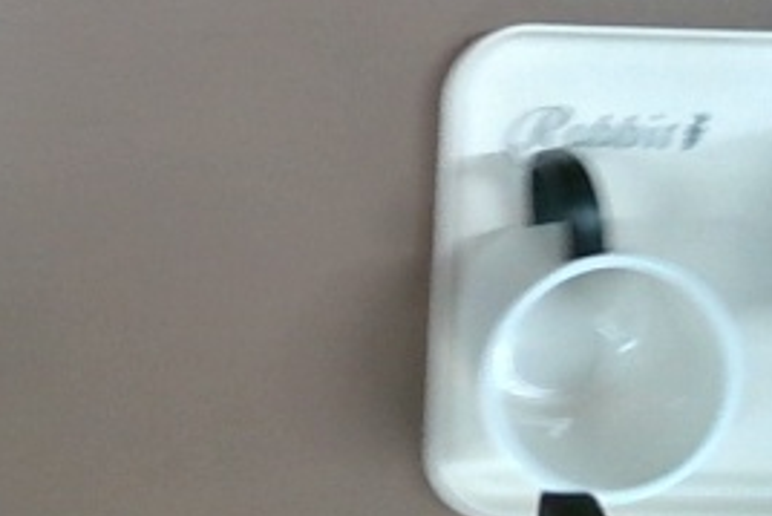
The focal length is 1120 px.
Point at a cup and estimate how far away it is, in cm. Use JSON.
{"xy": [609, 361], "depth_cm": 49.2}
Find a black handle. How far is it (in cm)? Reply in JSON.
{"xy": [566, 197], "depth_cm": 42.9}
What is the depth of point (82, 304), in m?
0.485
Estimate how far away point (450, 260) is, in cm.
48.3
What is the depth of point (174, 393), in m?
0.492
